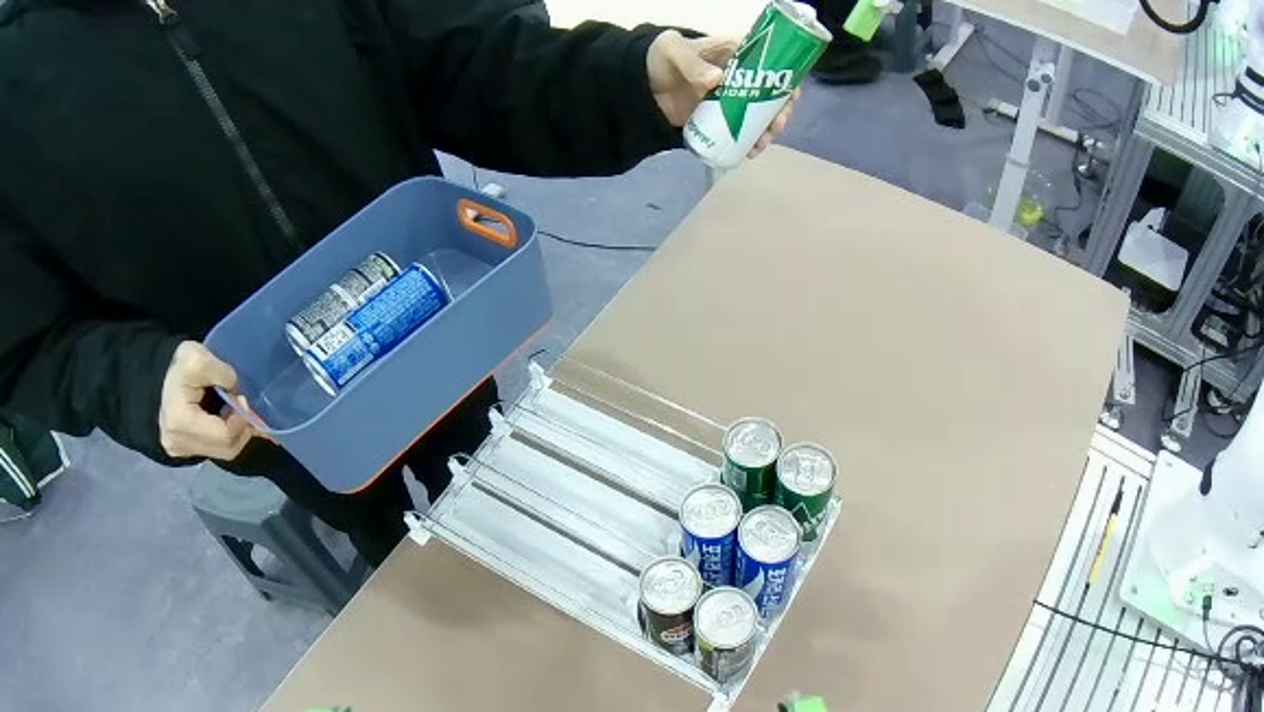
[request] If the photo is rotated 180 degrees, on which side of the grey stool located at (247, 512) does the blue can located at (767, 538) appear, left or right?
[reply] Left.
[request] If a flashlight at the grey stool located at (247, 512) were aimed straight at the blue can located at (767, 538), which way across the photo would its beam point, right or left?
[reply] Right.
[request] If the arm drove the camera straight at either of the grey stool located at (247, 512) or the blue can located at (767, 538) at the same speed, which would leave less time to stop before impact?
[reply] The blue can.
